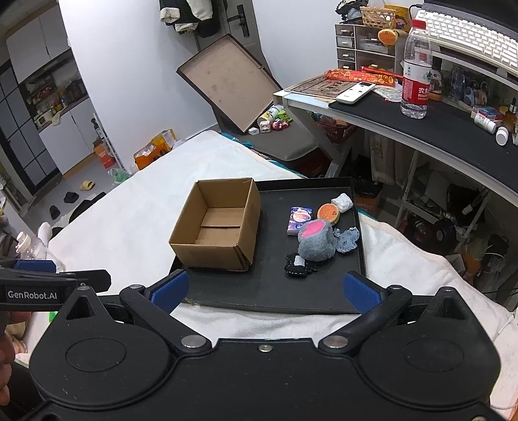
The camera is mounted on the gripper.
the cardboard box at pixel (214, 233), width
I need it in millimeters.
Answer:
181 mm
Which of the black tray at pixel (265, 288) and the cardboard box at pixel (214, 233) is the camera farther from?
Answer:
the cardboard box
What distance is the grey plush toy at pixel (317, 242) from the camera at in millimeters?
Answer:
450 mm
